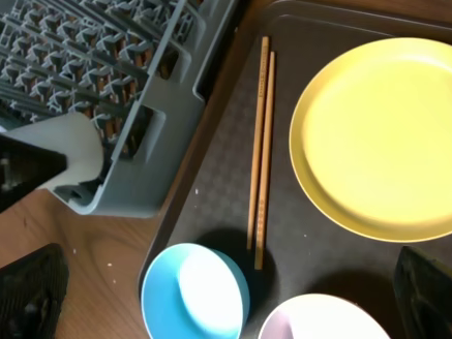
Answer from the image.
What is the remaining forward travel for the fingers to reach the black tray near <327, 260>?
18.1 centimetres.
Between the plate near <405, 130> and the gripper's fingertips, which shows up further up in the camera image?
The plate near <405, 130>.
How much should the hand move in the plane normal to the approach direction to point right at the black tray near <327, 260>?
9.7 centimetres right and 16.1 centimetres down.
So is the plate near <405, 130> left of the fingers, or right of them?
Right.
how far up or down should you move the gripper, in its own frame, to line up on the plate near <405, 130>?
4.1 centimetres down.
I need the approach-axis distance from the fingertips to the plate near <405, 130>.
22.1 centimetres.
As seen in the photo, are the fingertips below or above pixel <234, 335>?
Above.
